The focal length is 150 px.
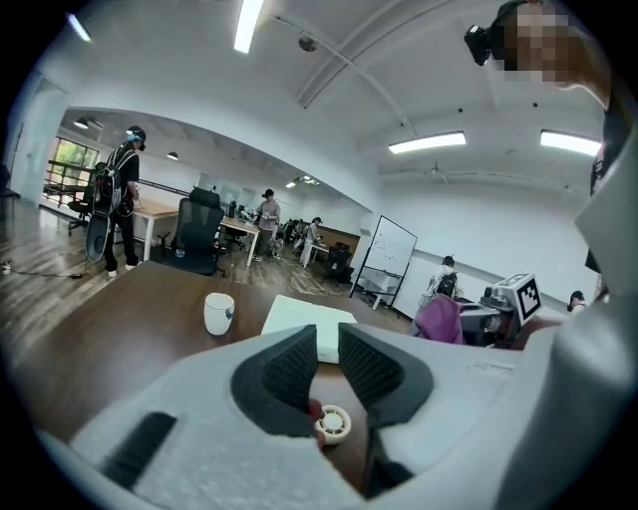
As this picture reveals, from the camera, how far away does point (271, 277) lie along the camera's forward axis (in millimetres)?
2719

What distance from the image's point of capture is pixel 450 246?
238.6 centimetres

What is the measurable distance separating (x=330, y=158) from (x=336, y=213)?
7.998 feet

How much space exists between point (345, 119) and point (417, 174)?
6.335ft

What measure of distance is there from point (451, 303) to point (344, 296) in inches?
118.91

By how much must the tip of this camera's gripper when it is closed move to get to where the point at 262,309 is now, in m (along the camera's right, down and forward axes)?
(-0.242, 0.164, 0.418)

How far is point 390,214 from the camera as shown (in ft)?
11.854

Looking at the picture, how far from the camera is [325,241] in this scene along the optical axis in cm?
532.8

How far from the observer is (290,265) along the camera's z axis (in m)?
3.966

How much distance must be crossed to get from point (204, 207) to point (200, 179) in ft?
12.110

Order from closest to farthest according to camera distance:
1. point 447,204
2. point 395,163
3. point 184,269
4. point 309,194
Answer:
point 184,269
point 447,204
point 395,163
point 309,194

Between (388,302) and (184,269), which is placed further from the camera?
(388,302)

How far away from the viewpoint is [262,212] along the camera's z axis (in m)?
3.212

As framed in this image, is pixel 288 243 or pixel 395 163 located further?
pixel 288 243

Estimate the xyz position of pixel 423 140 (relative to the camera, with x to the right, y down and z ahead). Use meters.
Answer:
(1.394, -1.574, 1.612)

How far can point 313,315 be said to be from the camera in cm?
50.4

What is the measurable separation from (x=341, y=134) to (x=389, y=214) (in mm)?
2234

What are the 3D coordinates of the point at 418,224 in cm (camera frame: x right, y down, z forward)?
(206.7, -60.7, 298.9)

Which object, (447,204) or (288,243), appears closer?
(447,204)

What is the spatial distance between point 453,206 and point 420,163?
1.135 metres

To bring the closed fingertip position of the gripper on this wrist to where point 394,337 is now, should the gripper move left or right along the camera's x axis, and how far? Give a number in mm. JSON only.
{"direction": "right", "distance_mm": 33}

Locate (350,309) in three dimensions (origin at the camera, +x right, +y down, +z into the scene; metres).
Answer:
(0.144, 0.317, 0.795)

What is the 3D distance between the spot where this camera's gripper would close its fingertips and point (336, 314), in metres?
0.498

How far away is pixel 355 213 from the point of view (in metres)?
4.494

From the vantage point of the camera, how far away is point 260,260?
11.358 feet

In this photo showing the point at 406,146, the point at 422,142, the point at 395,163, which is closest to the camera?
the point at 422,142

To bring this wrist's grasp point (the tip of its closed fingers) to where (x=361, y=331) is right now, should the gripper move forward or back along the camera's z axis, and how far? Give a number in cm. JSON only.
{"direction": "back", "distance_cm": 2.2}
